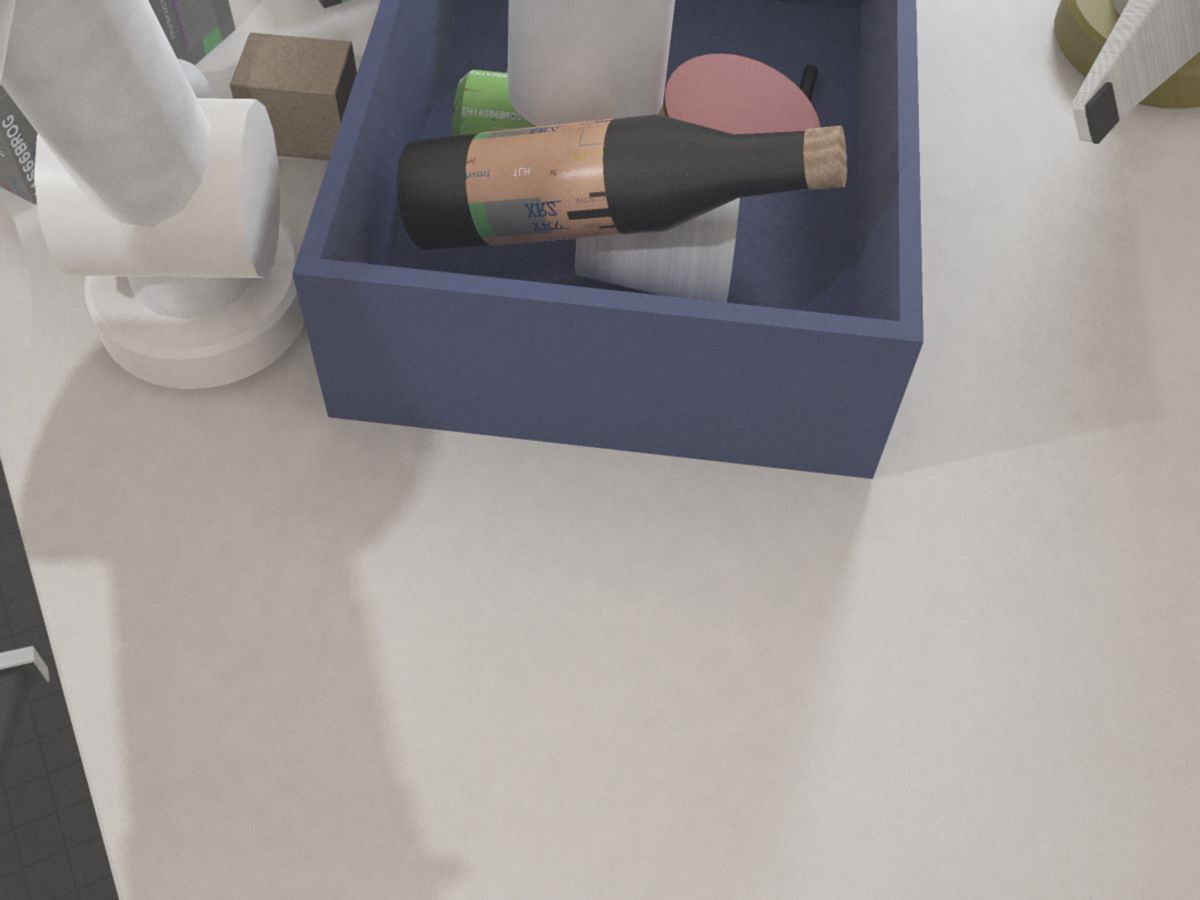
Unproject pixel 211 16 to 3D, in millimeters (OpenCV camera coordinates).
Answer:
(-257, -286, 881)

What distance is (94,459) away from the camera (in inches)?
28.21

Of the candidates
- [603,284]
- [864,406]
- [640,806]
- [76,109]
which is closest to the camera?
[76,109]

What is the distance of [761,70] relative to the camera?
0.791 m

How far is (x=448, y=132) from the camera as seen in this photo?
0.857 meters

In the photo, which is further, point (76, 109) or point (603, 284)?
point (603, 284)

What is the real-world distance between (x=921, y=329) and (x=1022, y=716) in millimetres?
195

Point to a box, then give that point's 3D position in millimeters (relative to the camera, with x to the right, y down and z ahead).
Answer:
(298, 89), at (-180, -216, 798)

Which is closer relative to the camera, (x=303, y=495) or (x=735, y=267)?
(x=303, y=495)

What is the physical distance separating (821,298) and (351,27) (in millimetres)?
383

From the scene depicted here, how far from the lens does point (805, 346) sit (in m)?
0.636

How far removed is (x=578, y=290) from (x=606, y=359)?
44 millimetres

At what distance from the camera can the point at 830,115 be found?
0.875 metres

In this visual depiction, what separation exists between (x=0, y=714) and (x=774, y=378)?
0.378 meters

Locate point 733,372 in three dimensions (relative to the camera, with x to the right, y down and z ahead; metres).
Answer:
(0.066, -0.038, 0.659)

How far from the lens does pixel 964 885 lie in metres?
0.604

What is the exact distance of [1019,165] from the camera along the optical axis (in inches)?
33.80

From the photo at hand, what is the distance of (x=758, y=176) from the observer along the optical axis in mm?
665
